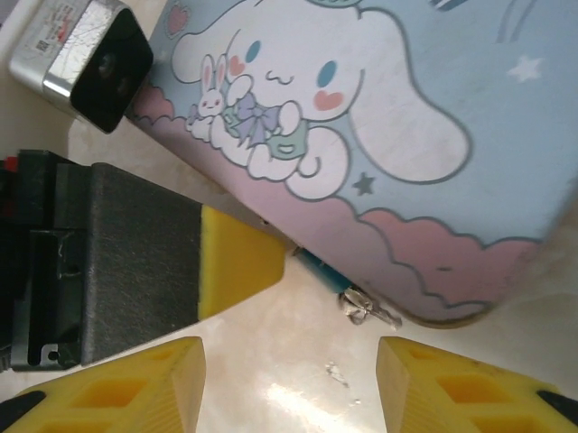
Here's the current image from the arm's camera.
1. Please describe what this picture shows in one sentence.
A flat item decorated with a white, long-eared cartoon character lies on a pale, glossy surface, with black and yellow gripper parts and a small metallic object nearby.
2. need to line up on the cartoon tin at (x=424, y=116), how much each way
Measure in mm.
32 millimetres right and 58 millimetres up.
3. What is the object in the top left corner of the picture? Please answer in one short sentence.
It is a small silver and black box-shaped object with a label on it.
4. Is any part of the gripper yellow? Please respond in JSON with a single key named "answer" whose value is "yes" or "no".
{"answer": "yes"}
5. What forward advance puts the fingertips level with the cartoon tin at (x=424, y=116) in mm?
19 millimetres.
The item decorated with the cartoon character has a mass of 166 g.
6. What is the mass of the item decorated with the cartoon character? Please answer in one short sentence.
Its mass is 166 g.
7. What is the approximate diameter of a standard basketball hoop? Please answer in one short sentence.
A standard basketball hoop is about 46 centimetres (18 inches) in diameter.
